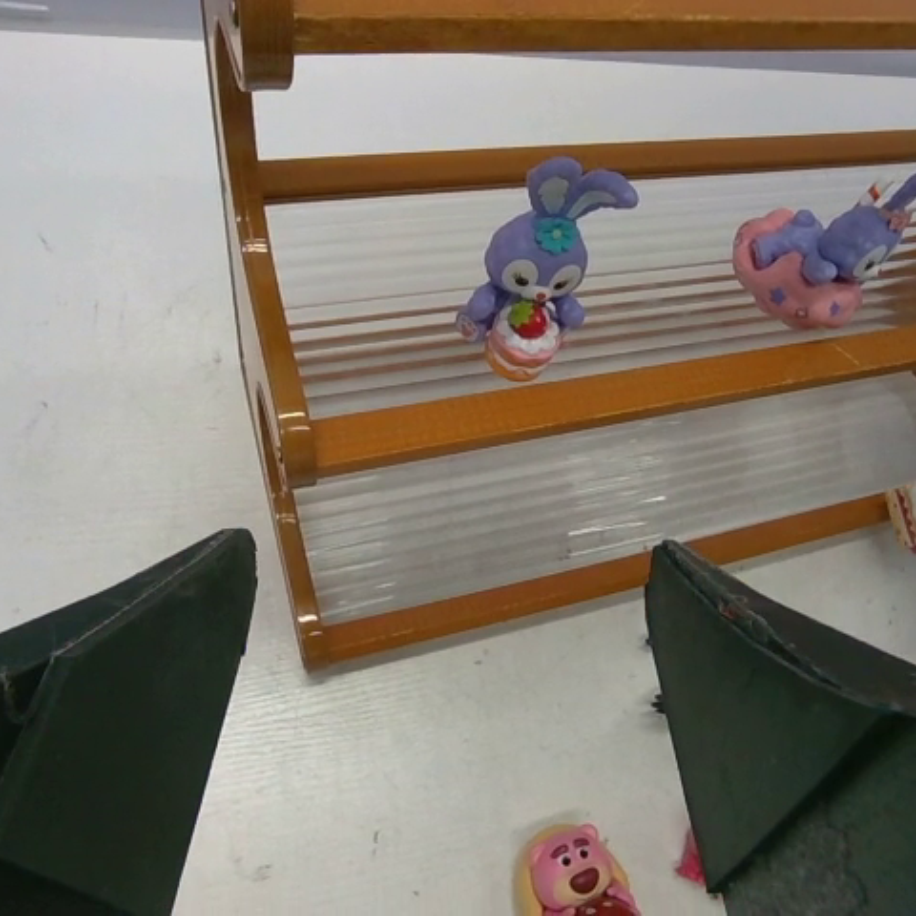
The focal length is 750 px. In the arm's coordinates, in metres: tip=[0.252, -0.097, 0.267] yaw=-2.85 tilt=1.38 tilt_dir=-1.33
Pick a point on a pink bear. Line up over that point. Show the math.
Pink bear: pixel (573, 867)
Spot straight below the gripper: (354, 736)
Gap right in the picture: about 0.099 m
Gap up in the picture: about -0.057 m
Picture right, in the arm's axes = (cos(yaw), sin(yaw)) = (cos(-2.85), sin(-2.85)) = (-0.958, -0.287)
Picture up, in the arm's axes = (-sin(yaw), cos(yaw)) = (0.287, -0.958)
Move = gap right * picture right + gap up * picture up = 0.099 * (-0.958, -0.287) + (-0.057) * (0.287, -0.958) = (-0.111, 0.026) m
Goal = tip + move = (0.252, -0.097) + (-0.111, 0.026) = (0.141, -0.071) m
Length of the move = sqrt((-0.111)^2 + 0.026^2) = 0.114 m
Lined up before the move (within 0.02 m)? 0.114 >= 0.02, so no
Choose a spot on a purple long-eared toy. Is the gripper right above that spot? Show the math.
Purple long-eared toy: pixel (521, 313)
Spot straight below the gripper: (354, 736)
Gap right in the picture: about 0.036 m
Gap up in the picture: about 0.119 m
Picture right, in the arm's axes = (cos(yaw), sin(yaw)) = (cos(-2.85), sin(-2.85)) = (-0.958, -0.287)
Picture up, in the arm's axes = (-sin(yaw), cos(yaw)) = (0.287, -0.958)
Move = gap right * picture right + gap up * picture up = 0.036 * (-0.958, -0.287) + 0.119 * (0.287, -0.958) = (0.000, -0.124) m
Goal = tip + move = (0.252, -0.097) + (0.000, -0.124) = (0.252, -0.221) m
Length of the move = sqrt(0.000^2 + (-0.124)^2) = 0.124 m
Lined up (within 0.02 m)? 0.124 >= 0.02, so no
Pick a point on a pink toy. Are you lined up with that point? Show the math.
Pink toy: pixel (779, 291)
Spot straight below the gripper: (354, 736)
Gap right in the picture: about 0.151 m
Gap up in the picture: about 0.158 m
Picture right, in the arm's axes = (cos(yaw), sin(yaw)) = (cos(-2.85), sin(-2.85)) = (-0.958, -0.287)
Picture up, in the arm's axes = (-sin(yaw), cos(yaw)) = (0.287, -0.958)
Move = gap right * picture right + gap up * picture up = 0.151 * (-0.958, -0.287) + 0.158 * (0.287, -0.958) = (-0.099, -0.195) m
Goal = tip + move = (0.252, -0.097) + (-0.099, -0.195) = (0.153, -0.292) m
Length of the move = sqrt((-0.099)^2 + (-0.195)^2) = 0.219 m
Lined up (within 0.02 m)? 0.219 >= 0.02, so no
